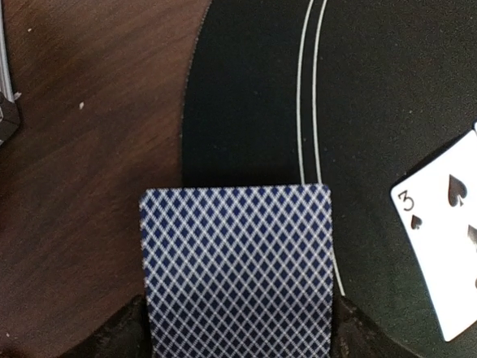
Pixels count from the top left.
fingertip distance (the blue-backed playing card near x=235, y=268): 0.025 m
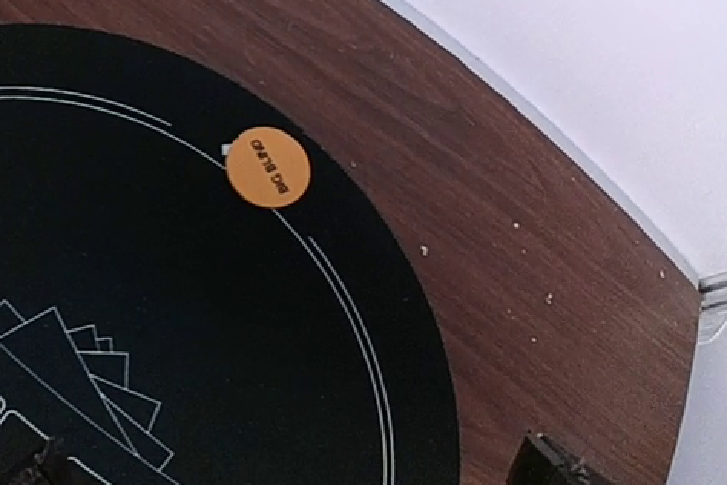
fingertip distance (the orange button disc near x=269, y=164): 0.215 m
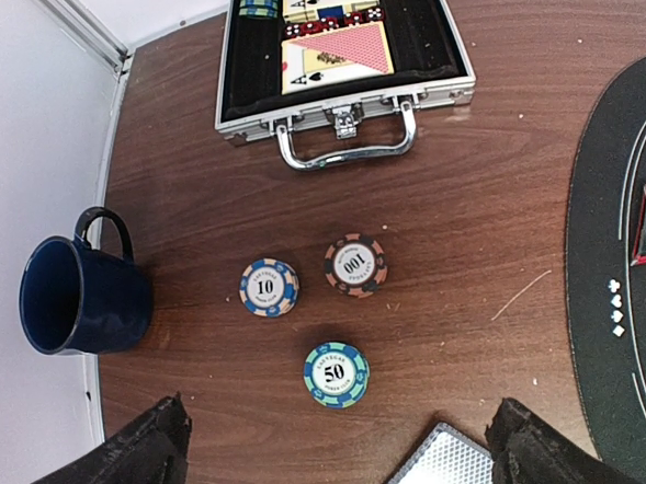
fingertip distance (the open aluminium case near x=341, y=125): 0.216 m
